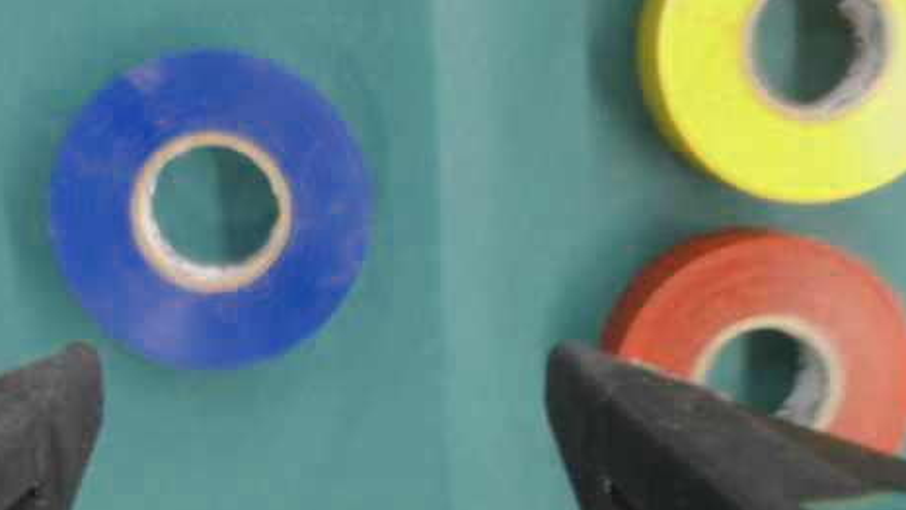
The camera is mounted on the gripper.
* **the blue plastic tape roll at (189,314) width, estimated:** 7.5 cm
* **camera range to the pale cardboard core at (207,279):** 29.8 cm
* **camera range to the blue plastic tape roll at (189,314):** 29.6 cm
